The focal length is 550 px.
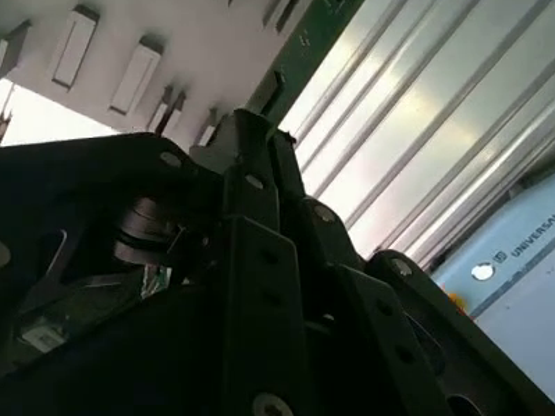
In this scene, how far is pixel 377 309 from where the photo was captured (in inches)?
3.84

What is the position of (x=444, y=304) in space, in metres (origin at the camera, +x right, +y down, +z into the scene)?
(0.035, 0.020, 0.121)

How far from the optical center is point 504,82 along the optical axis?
399 millimetres

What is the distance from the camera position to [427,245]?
0.478 meters

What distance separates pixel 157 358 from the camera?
0.243 feet

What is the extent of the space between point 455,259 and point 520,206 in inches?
2.52

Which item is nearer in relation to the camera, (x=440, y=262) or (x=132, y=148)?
(x=132, y=148)

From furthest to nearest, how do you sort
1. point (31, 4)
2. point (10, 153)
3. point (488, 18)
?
point (488, 18)
point (31, 4)
point (10, 153)

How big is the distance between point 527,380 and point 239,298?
0.197 feet

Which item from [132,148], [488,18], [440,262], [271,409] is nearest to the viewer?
[271,409]

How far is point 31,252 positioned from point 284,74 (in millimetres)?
109

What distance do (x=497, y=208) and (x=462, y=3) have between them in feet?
0.553

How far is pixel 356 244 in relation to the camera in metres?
0.476

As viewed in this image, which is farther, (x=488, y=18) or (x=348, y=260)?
(x=488, y=18)

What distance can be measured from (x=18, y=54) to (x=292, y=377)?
0.357 meters

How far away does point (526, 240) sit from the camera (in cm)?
43.5

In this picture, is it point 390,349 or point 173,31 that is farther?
point 173,31

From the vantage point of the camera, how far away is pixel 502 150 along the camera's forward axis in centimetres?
43.0

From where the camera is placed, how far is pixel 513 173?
44.1cm

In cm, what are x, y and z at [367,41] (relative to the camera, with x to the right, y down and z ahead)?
(6.1, -11.4, 37.7)

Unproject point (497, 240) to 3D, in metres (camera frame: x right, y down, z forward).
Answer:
(0.164, 0.024, 0.435)

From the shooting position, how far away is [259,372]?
7.2cm

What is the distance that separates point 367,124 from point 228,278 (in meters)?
0.343
